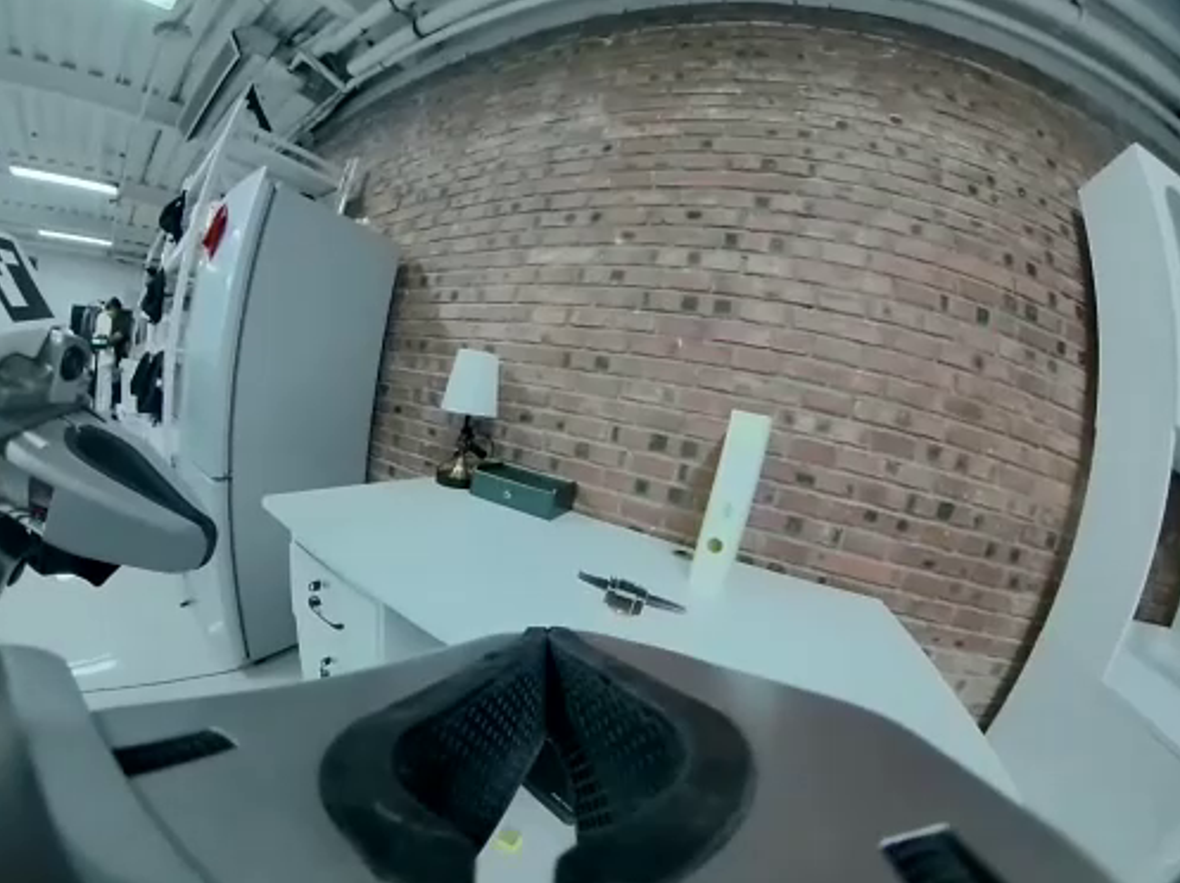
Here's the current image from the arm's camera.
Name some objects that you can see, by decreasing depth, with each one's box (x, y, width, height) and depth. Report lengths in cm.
- table lamp: [437, 349, 62, 140]; 94.2 cm
- white refrigerator: [176, 171, 223, 491]; 86.6 cm
- green box: [470, 463, 107, 57]; 83.6 cm
- black wristwatch: [577, 572, 109, 43]; 51.3 cm

